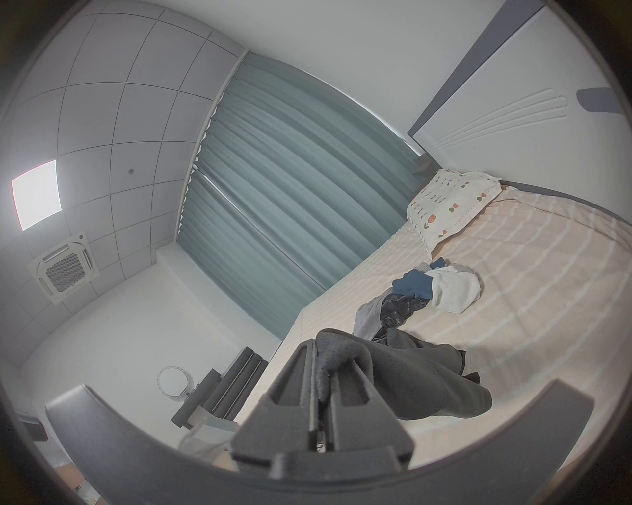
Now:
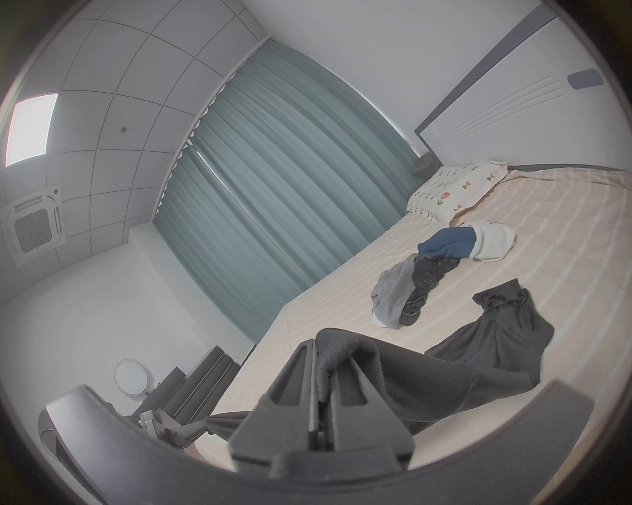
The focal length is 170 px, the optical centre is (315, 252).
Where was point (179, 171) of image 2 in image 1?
[191, 194]
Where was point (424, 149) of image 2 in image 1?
[421, 150]
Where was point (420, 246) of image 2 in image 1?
[394, 283]
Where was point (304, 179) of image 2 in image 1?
[306, 193]
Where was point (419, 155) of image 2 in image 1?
[418, 154]
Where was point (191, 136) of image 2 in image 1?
[195, 161]
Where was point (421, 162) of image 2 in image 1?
[421, 162]
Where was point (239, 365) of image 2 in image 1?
[267, 361]
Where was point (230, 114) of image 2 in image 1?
[227, 136]
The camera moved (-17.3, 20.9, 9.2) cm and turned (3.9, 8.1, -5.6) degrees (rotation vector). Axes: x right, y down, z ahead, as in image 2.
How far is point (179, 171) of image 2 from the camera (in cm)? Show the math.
Same point in image 1: (191, 194)
Lens distortion: too large to triangulate
Estimated depth: about 188.3 cm
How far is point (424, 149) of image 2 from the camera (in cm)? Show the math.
Same point in image 1: (421, 150)
Lens distortion: too large to triangulate
Estimated depth: about 112.9 cm
